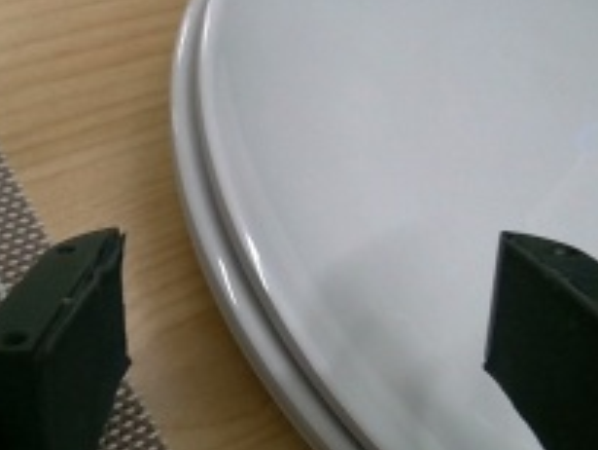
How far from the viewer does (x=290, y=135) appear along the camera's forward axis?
0.443 feet

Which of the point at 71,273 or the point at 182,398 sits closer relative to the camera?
the point at 71,273

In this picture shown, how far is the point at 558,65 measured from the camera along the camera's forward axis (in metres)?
0.193

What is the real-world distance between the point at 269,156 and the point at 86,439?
6.9 cm

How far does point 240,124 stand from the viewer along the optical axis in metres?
0.125

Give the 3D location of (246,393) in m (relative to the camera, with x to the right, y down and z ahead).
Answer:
(-0.010, 0.033, 0.123)

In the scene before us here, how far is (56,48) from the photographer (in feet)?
0.487

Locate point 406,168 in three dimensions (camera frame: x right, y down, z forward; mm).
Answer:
(25, -13, 149)

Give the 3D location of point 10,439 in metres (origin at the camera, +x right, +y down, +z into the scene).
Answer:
(-0.031, 0.023, 0.064)

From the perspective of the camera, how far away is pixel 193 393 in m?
0.119

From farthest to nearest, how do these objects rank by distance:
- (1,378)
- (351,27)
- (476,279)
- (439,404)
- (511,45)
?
(511,45), (351,27), (476,279), (439,404), (1,378)

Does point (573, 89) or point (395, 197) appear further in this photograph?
point (573, 89)

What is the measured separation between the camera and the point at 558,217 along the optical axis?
0.170 meters

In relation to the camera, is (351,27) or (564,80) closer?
(351,27)

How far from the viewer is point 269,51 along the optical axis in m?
0.141

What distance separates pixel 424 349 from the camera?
0.112 metres

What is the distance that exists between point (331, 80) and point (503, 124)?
5.8 centimetres

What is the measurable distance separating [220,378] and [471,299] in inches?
2.12

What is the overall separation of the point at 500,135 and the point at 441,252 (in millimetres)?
52

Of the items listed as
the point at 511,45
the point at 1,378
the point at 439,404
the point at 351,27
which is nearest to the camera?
the point at 1,378

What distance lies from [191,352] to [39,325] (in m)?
0.058

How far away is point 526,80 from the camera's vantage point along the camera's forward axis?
0.613 ft

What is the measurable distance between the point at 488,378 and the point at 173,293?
0.205ft
